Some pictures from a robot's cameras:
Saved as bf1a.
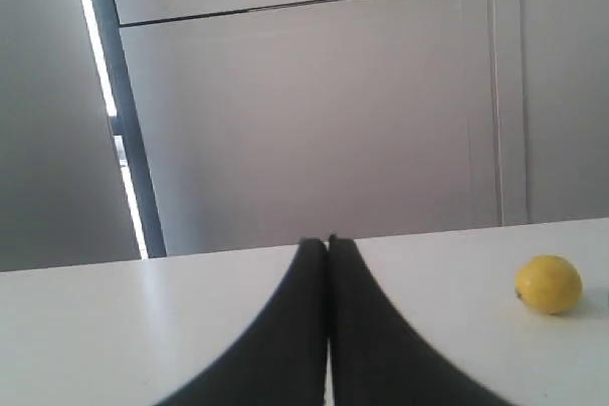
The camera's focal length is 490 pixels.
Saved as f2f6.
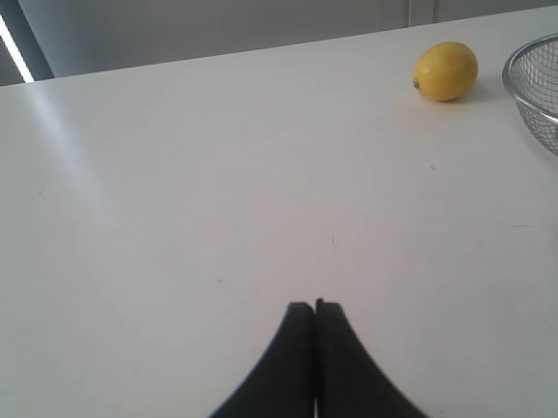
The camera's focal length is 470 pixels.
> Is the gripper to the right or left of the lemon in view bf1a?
Left.
